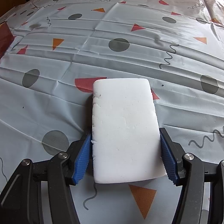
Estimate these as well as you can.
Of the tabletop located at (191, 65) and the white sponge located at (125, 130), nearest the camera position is the white sponge.
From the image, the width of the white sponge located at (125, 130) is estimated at 5.6 centimeters.
